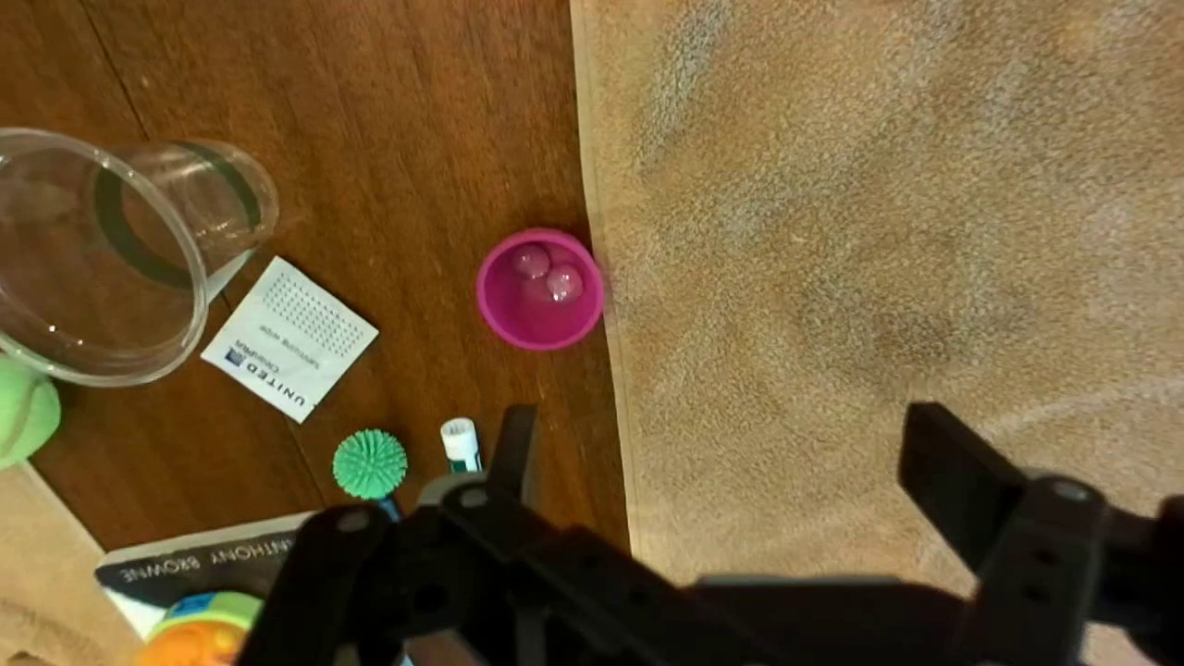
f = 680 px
[request] What distance is the pink bowl at pixel (546, 323) from the camera at? Use a full sentence.
[reply] The pink bowl at pixel (546, 323) appears at a camera distance of 14 inches.
[request] Which one is closer up, the dark wood bench at pixel (407, 139) or the green spiky ball at pixel (370, 465)? Use a full sentence.
[reply] Of the dark wood bench at pixel (407, 139) and the green spiky ball at pixel (370, 465), the lower depth value goes to the dark wood bench.
[request] What's the distance from my viewpoint to the white United wipe packet at pixel (289, 339)? Use a full sentence.
[reply] The estimated depth of the white United wipe packet at pixel (289, 339) from the camera is 15 inches.
